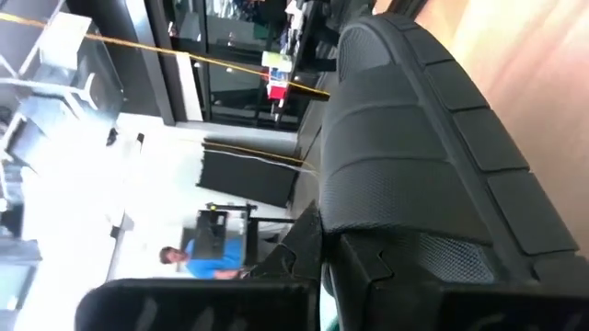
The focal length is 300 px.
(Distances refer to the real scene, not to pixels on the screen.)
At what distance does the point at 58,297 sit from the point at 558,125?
3.997 meters

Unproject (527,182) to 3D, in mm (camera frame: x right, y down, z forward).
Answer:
(67, 4, 86)

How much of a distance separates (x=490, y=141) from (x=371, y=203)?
0.044 metres

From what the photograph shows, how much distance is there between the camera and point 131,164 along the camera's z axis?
3867 millimetres

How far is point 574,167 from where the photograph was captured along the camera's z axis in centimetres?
12.1

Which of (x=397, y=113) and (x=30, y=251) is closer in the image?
(x=397, y=113)

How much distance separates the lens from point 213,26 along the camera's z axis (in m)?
3.624

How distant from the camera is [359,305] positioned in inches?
2.60

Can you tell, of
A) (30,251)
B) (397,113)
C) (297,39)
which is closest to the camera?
(397,113)

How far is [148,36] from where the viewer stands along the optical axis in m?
3.549

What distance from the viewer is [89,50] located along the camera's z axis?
126.78 inches

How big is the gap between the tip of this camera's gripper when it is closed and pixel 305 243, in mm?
36

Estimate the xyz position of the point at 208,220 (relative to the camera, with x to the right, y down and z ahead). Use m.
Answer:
(-0.986, 0.574, 3.308)

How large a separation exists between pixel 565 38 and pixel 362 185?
124mm

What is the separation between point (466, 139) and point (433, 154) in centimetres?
1.2

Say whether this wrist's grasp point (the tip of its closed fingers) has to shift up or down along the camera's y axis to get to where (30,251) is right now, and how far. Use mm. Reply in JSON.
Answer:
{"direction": "down", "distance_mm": 664}

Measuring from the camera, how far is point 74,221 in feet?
10.361

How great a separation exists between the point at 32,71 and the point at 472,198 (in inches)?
148.50

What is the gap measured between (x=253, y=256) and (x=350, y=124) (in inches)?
132.54

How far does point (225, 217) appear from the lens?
334.4cm

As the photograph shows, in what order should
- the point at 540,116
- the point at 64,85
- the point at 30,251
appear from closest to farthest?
the point at 540,116 → the point at 30,251 → the point at 64,85

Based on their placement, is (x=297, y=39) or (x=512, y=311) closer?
(x=512, y=311)

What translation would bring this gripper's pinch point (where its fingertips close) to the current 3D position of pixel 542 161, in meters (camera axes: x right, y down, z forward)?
(0.102, -0.022, 0.025)

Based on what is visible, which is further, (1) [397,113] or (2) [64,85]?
(2) [64,85]

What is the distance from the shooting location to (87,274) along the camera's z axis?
3299mm

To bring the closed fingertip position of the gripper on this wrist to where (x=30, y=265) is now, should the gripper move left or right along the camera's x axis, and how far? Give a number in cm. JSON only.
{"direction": "left", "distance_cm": 221.8}

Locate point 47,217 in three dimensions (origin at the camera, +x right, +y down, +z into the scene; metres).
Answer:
(-2.326, 0.455, 2.745)
